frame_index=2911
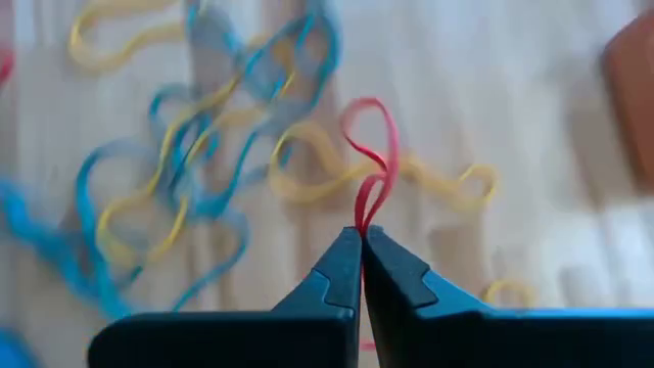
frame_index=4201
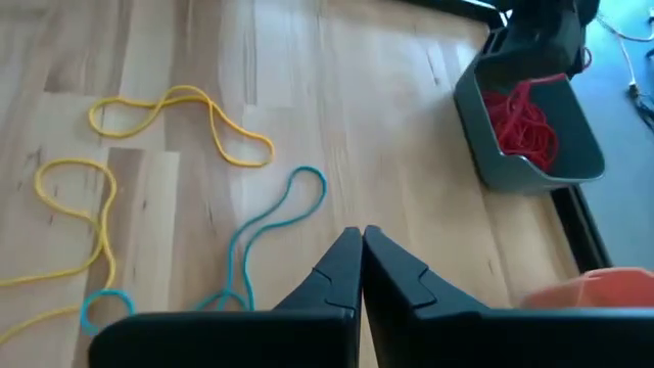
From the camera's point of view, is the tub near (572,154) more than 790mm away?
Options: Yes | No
No
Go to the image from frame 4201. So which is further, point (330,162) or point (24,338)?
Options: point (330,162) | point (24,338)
point (330,162)
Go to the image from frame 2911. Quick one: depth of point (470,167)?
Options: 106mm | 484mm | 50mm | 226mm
226mm
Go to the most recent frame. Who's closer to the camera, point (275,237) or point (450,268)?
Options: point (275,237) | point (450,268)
point (275,237)
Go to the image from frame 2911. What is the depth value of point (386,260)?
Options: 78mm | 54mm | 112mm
78mm
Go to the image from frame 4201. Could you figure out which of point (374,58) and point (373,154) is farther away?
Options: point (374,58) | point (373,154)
point (374,58)
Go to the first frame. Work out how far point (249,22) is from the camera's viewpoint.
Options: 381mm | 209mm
209mm
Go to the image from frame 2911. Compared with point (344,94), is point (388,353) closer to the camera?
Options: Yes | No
Yes
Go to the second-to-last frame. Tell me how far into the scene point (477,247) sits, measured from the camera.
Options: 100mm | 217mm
217mm
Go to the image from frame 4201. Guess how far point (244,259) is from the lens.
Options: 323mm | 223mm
223mm
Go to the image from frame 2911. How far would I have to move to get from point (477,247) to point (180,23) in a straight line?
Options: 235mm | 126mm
235mm
